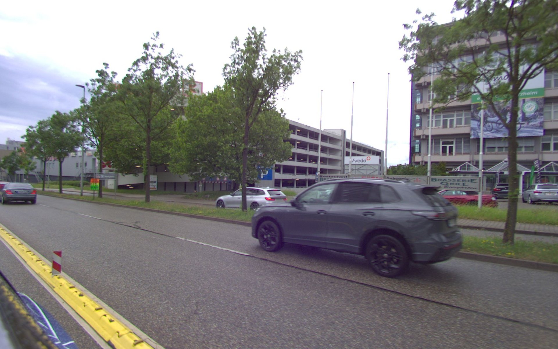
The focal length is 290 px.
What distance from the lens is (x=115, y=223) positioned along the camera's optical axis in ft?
36.0

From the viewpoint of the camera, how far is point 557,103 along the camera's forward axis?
3945cm

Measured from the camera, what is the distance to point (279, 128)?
28.2 metres

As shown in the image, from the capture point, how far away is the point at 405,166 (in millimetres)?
43603

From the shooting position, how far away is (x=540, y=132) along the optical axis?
129ft

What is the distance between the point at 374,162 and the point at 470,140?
48.5 ft

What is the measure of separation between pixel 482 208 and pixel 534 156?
48.4 meters

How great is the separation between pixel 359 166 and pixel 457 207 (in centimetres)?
5158

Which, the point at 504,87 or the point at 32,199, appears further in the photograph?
the point at 32,199

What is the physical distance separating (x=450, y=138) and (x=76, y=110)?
50.2 meters

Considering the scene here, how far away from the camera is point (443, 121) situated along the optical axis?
156 ft

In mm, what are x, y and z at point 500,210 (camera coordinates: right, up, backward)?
(3087, -487, -3958)

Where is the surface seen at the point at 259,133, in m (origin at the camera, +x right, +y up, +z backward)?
(-1.39, 3.55, -26.89)

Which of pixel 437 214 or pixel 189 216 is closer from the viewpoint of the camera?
pixel 437 214

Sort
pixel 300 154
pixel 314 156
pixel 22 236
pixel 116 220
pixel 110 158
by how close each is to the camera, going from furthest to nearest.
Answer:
pixel 314 156, pixel 300 154, pixel 110 158, pixel 116 220, pixel 22 236

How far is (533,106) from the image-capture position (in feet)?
130

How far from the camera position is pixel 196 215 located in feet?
43.3

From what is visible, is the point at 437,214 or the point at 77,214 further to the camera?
the point at 77,214

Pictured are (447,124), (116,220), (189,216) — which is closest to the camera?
(116,220)

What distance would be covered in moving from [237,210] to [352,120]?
973 centimetres

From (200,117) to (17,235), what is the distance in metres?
20.3

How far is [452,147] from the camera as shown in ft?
180

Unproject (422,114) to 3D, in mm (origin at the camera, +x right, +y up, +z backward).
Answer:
(24925, 9662, -48898)
